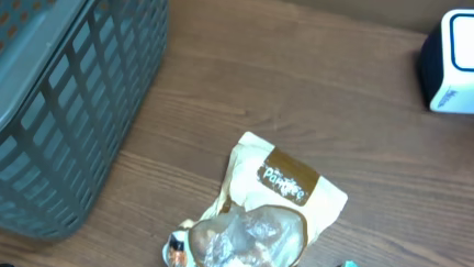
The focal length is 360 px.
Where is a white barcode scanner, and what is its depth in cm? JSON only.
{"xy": [464, 63], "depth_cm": 47.5}
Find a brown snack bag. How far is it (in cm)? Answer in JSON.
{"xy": [233, 252], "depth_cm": 39.0}
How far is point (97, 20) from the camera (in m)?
0.286
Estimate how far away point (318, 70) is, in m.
0.560
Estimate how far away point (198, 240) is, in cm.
39.5
